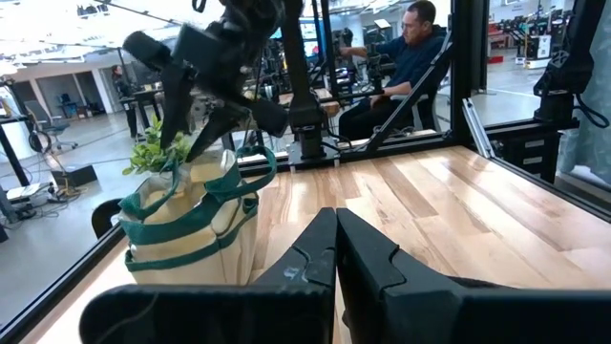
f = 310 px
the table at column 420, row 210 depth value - 0.5 m
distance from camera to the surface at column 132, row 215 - 0.3 m
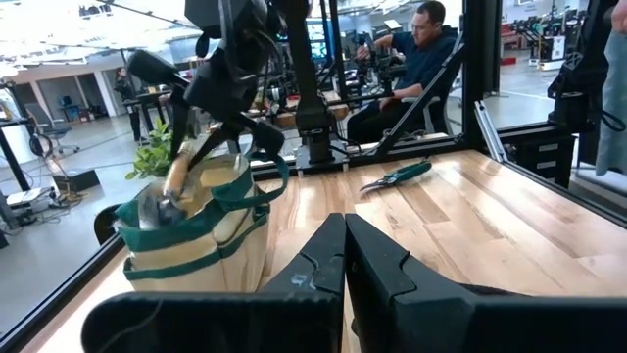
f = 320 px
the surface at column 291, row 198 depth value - 0.7 m
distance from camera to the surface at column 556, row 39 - 3.8 m
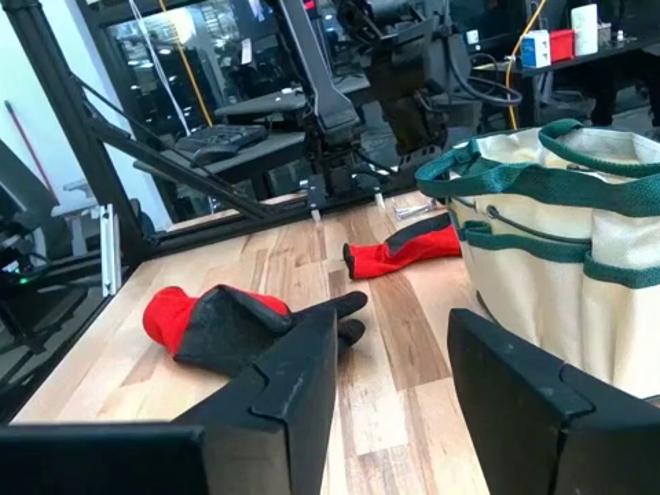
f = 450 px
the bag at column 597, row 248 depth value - 0.2 m
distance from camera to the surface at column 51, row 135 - 2.4 m
